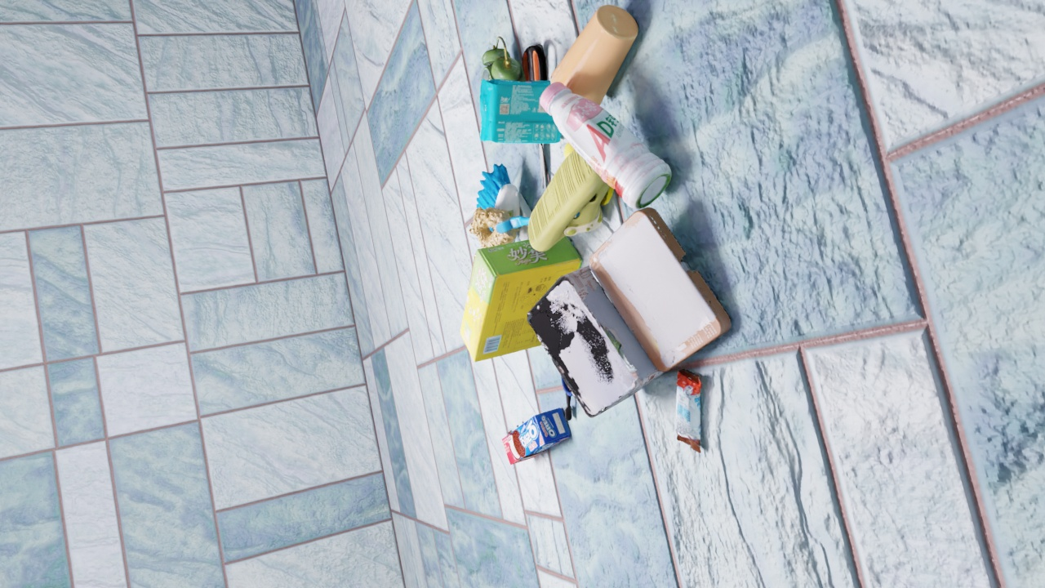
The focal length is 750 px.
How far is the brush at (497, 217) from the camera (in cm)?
120.9
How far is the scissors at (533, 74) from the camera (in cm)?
121.8
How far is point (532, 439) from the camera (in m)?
1.36
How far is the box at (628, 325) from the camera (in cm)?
95.7
